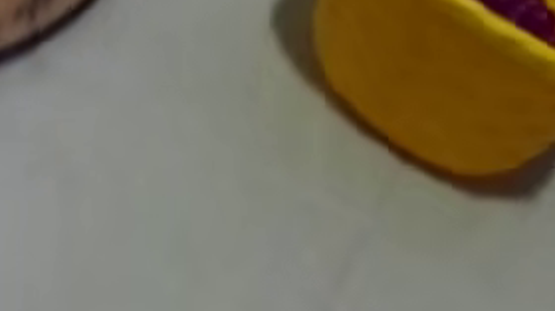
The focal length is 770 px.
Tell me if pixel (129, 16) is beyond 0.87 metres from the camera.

no

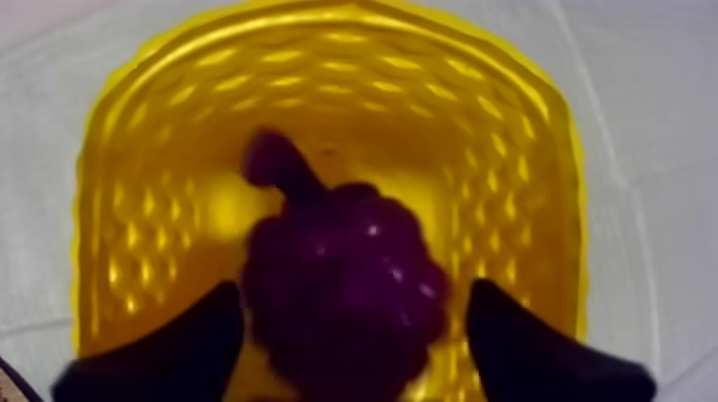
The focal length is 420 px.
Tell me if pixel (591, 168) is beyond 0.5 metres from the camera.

no

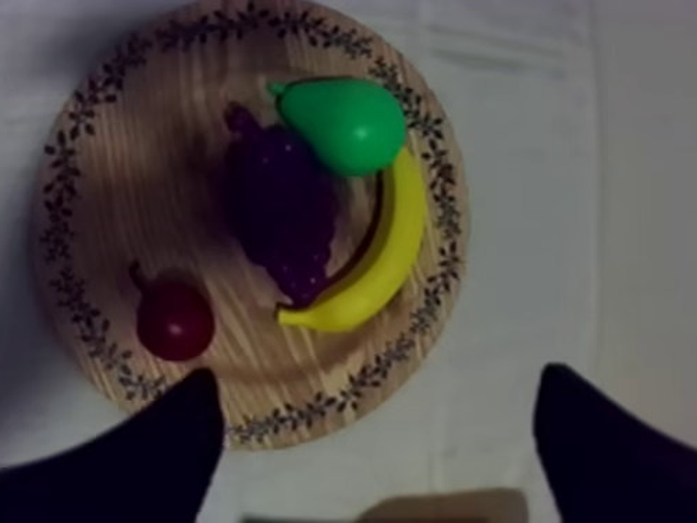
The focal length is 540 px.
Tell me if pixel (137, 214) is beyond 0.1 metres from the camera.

yes

